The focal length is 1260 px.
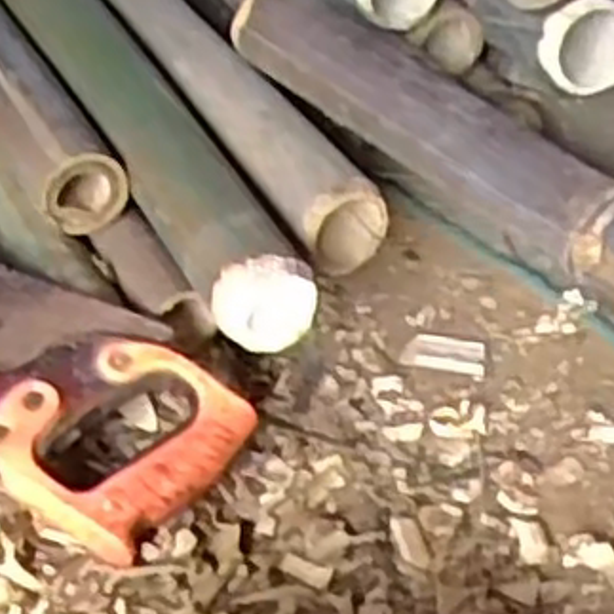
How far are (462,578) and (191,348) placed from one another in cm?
21.6

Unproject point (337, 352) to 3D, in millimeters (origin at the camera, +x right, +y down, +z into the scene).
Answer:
(19, 28, 777)

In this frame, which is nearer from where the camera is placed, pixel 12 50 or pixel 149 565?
pixel 149 565

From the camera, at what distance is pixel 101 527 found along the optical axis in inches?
24.32

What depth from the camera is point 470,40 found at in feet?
3.11

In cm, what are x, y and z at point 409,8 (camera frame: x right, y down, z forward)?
(7.5, -21.7, 91.5)

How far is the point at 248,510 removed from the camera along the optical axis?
26.28 inches

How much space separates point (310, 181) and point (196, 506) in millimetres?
201

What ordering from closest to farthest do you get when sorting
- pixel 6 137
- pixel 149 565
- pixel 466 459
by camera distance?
1. pixel 149 565
2. pixel 466 459
3. pixel 6 137

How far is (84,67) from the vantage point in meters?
0.83

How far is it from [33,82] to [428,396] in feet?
1.05

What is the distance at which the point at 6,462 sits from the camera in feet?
2.04

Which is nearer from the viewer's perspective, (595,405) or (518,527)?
(518,527)

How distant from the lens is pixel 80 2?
904 millimetres

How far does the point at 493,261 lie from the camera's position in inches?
34.10

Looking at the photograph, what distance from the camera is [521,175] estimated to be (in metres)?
0.75

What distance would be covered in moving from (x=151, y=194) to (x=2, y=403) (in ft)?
0.54

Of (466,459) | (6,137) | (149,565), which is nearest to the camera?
(149,565)

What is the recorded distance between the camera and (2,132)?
2.587 ft

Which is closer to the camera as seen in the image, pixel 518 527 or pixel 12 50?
pixel 518 527

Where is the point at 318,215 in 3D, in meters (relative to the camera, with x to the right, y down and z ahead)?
(0.006, -0.052, 0.719)

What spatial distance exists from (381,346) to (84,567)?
0.25m

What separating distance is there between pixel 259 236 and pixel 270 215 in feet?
0.16
